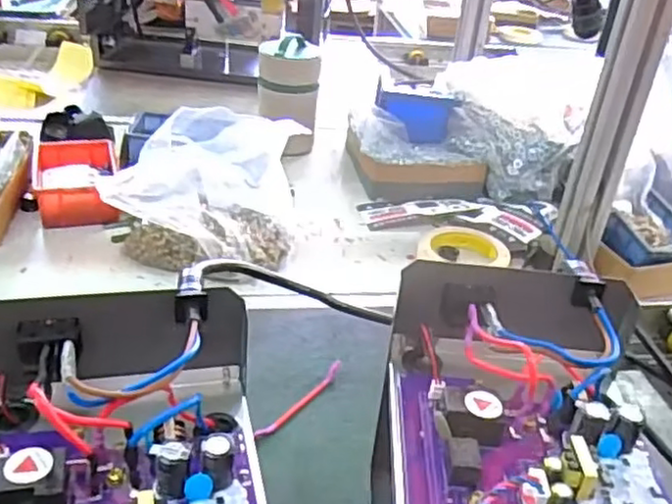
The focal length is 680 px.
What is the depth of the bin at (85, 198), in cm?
86.7
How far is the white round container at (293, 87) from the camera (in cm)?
104.0
